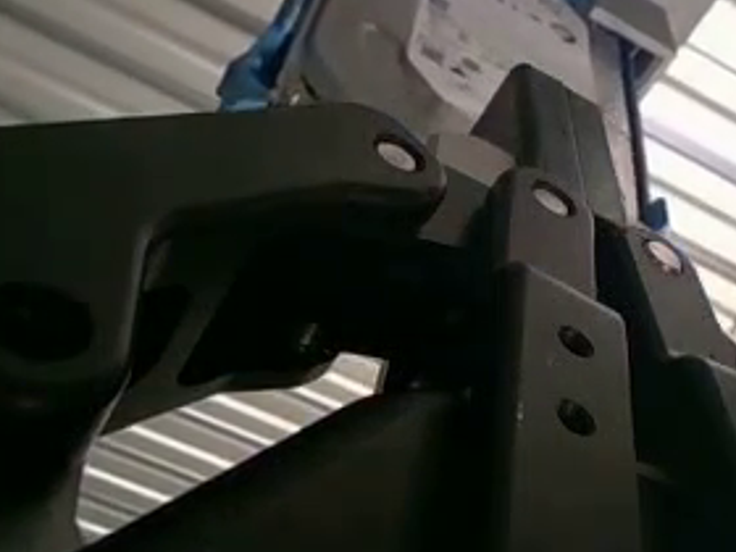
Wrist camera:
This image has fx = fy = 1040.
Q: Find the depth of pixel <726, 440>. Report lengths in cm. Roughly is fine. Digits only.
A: 9
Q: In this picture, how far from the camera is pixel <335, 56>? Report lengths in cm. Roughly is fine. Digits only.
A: 24
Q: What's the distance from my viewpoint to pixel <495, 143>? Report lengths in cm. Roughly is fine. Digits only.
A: 15
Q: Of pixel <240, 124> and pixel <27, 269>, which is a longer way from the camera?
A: pixel <240, 124>
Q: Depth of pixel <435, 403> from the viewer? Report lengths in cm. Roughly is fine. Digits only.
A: 9
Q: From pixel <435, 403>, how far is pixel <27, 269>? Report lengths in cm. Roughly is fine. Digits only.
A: 3
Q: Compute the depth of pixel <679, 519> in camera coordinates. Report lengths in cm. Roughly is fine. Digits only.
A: 9
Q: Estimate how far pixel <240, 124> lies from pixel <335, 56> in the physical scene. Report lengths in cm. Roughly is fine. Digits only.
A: 14
